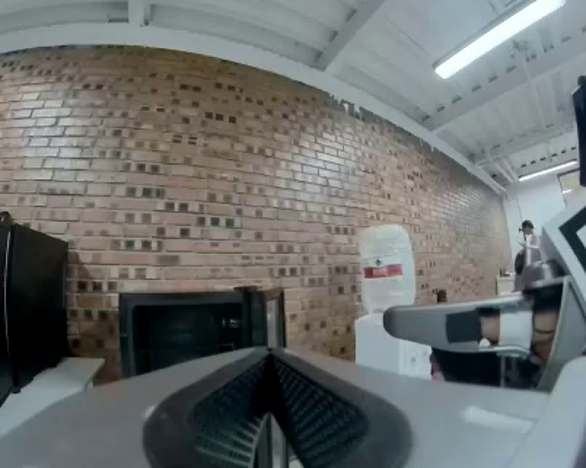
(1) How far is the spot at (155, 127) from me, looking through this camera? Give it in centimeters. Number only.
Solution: 91.8
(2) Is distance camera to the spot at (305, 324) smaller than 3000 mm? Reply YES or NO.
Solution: YES
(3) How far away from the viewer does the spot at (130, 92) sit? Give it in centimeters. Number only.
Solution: 87.5
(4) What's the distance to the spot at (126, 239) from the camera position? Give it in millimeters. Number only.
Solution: 775
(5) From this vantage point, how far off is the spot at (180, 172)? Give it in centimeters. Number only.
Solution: 94.6
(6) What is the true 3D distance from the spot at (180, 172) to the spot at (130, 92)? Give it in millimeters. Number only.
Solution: 578
